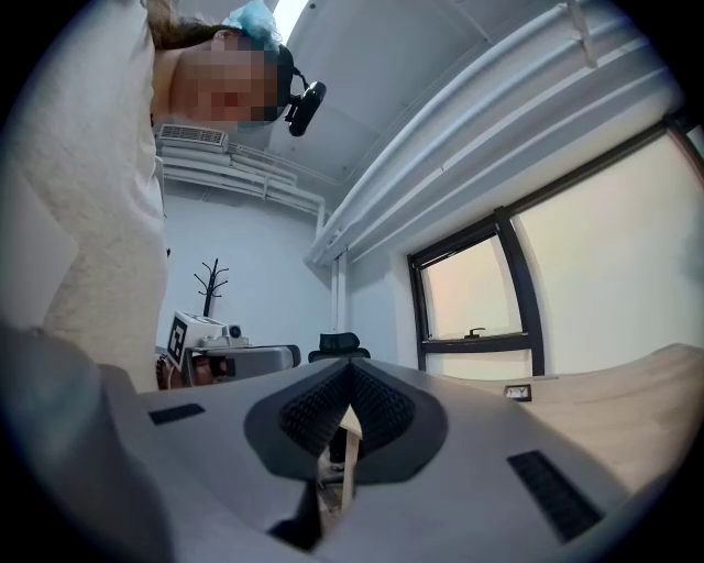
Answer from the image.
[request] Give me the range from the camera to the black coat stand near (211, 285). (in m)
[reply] approx. 1.37 meters
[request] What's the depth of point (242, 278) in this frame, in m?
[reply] approx. 1.68 meters
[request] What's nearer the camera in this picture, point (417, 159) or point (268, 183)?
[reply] point (417, 159)
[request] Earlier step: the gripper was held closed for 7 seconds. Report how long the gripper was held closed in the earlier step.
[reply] It was held closed for 7 seconds.
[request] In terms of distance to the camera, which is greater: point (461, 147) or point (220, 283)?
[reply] point (220, 283)
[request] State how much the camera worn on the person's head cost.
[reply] Can't tell from the photo.
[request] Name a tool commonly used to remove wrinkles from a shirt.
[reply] A clothes iron.
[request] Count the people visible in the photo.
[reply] There is one person.
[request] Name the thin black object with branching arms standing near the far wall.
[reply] It is a coat stand.
